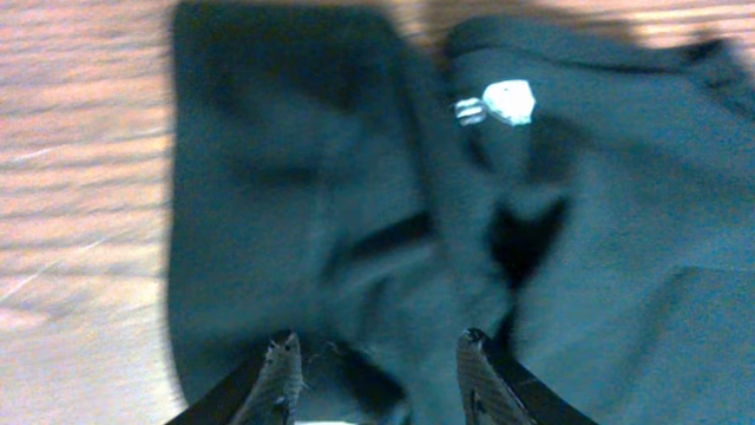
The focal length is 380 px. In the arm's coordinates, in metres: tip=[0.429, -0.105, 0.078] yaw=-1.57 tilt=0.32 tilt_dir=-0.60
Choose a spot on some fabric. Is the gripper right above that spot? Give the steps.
Fabric: at (383, 228)
Going straight down, the gripper lands at: (345, 252)
Offset right in the image ≈ 0.017 m
Offset up in the image ≈ 0.011 m
Image right, in the arm's axes = (cos(yaw), sin(yaw)) = (cos(-1.57), sin(-1.57)) = (0.001, -1.000)
Image up, in the arm's axes = (-sin(yaw), cos(yaw)) = (1.000, 0.001)
Move = offset right × image right + offset up × image up = 0.017 × (0.001, -1.000) + 0.011 × (1.000, 0.001) = (0.011, -0.017) m
New position = tip + move = (0.429, -0.105) + (0.011, -0.017) = (0.440, -0.122) m
Length of the move = √(0.011² + (-0.017)²) = 0.02025 m
Lined up (within 0.02 m)? 0.02025 ≥ 0.02, so no
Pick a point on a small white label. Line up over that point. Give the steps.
Small white label: at (507, 96)
Going straight down, the gripper lands at: (345, 252)
Offset right in the image ≈ 0.064 m
Offset up in the image ≈ 0.069 m
Image right, in the arm's axes = (cos(yaw), sin(yaw)) = (cos(-1.57), sin(-1.57)) = (0.001, -1.000)
Image up, in the arm's axes = (-sin(yaw), cos(yaw)) = (1.000, 0.001)
Move = offset right × image right + offset up × image up = 0.064 × (0.001, -1.000) + 0.069 × (1.000, 0.001) = (0.069, -0.064) m
New position = tip + move = (0.429, -0.105) + (0.069, -0.064) = (0.498, -0.169) m
Length of the move = √(0.069² + (-0.064)²) = 0.094 m
Lined up before moving (within 0.02 m)? 0.094 ≥ 0.02, so no
